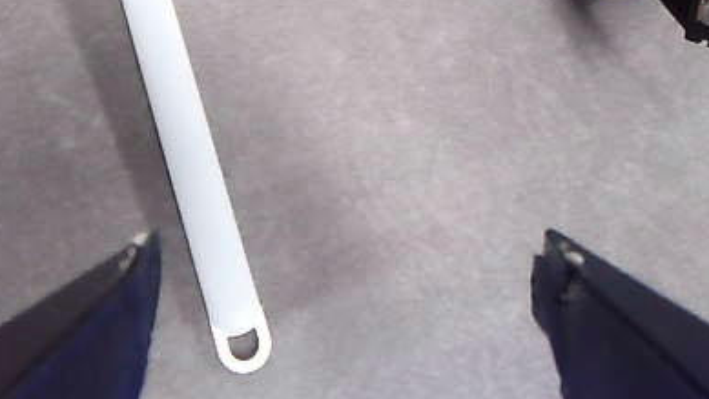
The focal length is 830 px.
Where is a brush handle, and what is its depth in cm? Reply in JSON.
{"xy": [181, 121], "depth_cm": 30.9}
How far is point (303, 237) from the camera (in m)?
0.321
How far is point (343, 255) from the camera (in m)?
0.322
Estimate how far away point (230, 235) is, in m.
0.301
